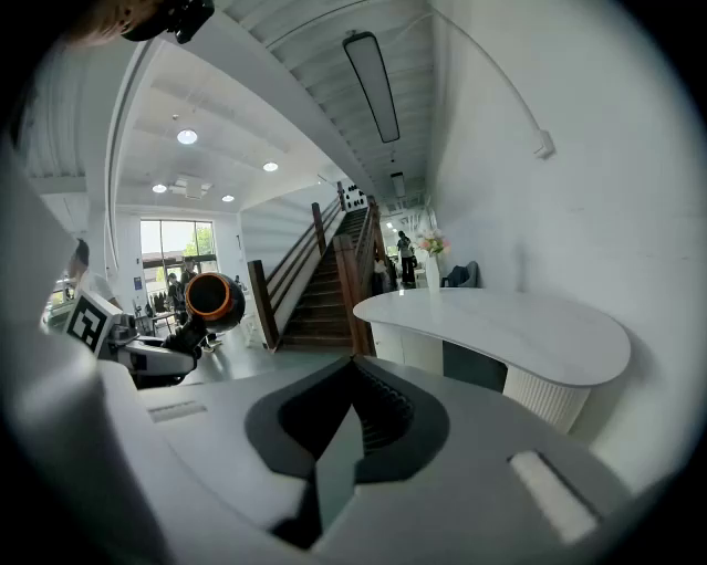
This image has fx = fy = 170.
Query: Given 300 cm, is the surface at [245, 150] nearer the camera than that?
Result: no
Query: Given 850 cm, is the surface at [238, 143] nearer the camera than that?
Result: yes
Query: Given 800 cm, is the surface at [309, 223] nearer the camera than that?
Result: yes
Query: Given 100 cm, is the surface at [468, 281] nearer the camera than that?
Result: no
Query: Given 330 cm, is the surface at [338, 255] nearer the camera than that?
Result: yes
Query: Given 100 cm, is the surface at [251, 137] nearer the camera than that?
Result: no
